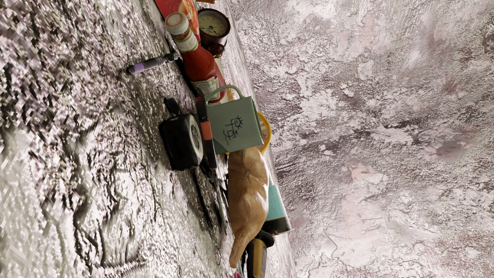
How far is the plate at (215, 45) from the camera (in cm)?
81.4
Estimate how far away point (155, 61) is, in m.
0.449
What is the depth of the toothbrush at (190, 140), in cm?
53.3
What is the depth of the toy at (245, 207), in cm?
64.3
